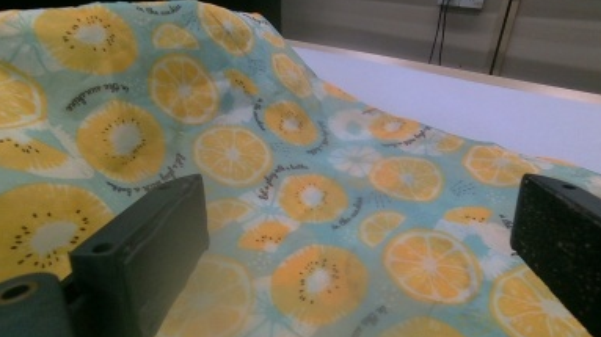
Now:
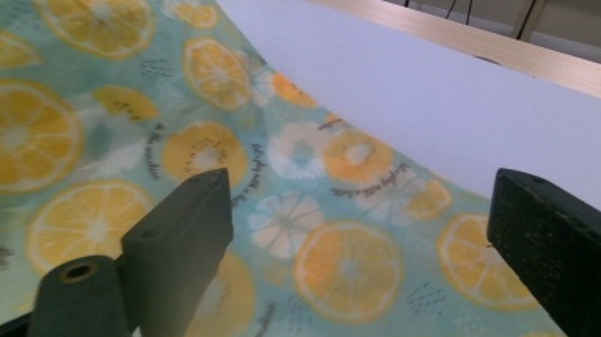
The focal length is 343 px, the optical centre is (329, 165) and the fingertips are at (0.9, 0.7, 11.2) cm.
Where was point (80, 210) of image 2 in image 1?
[220, 141]
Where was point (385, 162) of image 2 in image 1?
[415, 127]
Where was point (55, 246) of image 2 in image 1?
[208, 158]
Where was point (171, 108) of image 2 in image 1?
[267, 90]
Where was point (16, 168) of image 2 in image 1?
[184, 109]
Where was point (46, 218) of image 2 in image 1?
[201, 142]
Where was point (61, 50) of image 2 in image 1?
[210, 44]
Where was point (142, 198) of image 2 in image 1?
[258, 138]
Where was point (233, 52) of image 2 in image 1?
[297, 65]
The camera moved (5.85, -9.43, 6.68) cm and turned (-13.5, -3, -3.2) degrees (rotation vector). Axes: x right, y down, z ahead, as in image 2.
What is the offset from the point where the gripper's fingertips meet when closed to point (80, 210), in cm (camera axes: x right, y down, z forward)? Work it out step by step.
In image 1: (220, 141)
Lens distortion: small
With the camera's turn undone = (220, 141) rotated by (13.5, 3, 3.2) degrees = (239, 52)
Disparity in x = 239 − 80 = 159 px
Pixels from centre = 239 − 329 = -90 px
Depth = (focal length × move right − pixels from centre × move ahead) ÷ disparity = (343 × 5.85 − (-90) × 6.68) ÷ 159 = (2006.55 − (-601.2)) ÷ 159 = 2607.75 ÷ 159 = 16.4 cm
Right of the camera = (x − centre x) × depth ÷ focal length = (80 − 329) × 16.4 ÷ 343 = -11.9 cm
Down from the camera = (y − centre y) × depth ÷ focal length = (210 − 165) × 16.4 ÷ 343 = 2.2 cm
Offset = (right, down, depth) − fingertips = (-11.9, 2.2, 16.4) − (0.9, 0.7, 11.2) = (-12.8, 1.5, 5.2) cm
Between the fingers? no
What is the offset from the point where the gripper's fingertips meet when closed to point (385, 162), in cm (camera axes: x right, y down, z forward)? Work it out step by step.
In image 1: (415, 127)
Lens distortion: small
With the camera's turn undone = (415, 127) rotated by (13.5, 3, 3.2) degrees = (444, 46)
Disparity in y = 46 − 162 = -116 px
Pixels from centre = 46 − 165 = -119 px
Depth = (focal length × move down − pixels from centre × move ahead) ÷ disparity = (343 × (-9.43) − (-119) × 6.68) ÷ (-116) = (-3234.49 − (-794.92)) ÷ (-116) = -2439.57 ÷ (-116) = 21.0 cm
Right of the camera = (x − centre x) × depth ÷ focal length = (385 − 329) × 21.0 ÷ 343 = 3.4 cm
Down from the camera = (y − centre y) × depth ÷ focal length = (162 − 165) × 21.0 ÷ 343 = -0.2 cm
Offset = (right, down, depth) − fingertips = (3.4, -0.2, 21.0) − (0.9, 0.7, 11.2) = (2.5, -0.9, 9.8) cm
Between the fingers? no
